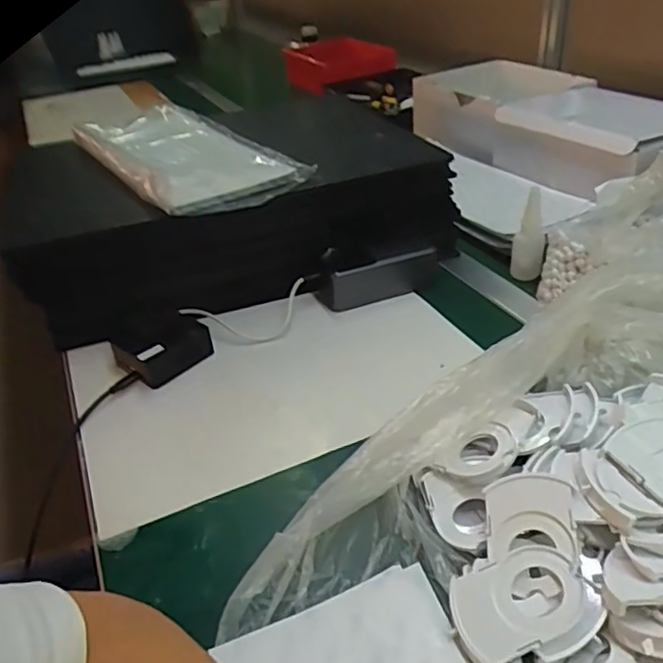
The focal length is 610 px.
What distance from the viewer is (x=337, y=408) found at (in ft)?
2.016

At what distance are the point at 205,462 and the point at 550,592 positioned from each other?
33.2 centimetres

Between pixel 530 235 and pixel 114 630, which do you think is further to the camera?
pixel 530 235

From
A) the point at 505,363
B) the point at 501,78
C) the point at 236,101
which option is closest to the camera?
the point at 505,363

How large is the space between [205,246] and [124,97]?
1.016m

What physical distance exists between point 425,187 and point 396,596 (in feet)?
1.547

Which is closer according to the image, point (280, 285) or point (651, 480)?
point (651, 480)

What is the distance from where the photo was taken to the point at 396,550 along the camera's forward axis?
16.24 inches

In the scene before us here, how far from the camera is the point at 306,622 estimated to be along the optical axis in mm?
377

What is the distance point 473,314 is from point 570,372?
0.673 ft

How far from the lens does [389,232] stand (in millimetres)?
727

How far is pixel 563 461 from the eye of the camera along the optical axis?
0.415m

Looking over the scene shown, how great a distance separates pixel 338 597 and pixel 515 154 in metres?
0.728

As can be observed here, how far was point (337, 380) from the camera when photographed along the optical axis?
623mm

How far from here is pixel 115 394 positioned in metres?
0.567

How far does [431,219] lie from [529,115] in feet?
0.791

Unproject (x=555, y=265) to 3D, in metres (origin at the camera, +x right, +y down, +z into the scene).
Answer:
(0.234, -0.069, 0.638)

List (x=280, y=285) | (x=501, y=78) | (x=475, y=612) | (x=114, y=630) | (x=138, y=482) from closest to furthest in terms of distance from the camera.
(x=114, y=630) < (x=475, y=612) < (x=138, y=482) < (x=280, y=285) < (x=501, y=78)

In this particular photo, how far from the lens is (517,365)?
0.467 metres

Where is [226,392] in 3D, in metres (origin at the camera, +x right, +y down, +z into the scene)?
(-0.104, 0.060, 0.603)

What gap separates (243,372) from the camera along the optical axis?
0.614m

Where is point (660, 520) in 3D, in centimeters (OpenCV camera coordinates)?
(19.5, 11.2, 36.1)

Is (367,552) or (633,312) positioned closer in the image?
(367,552)
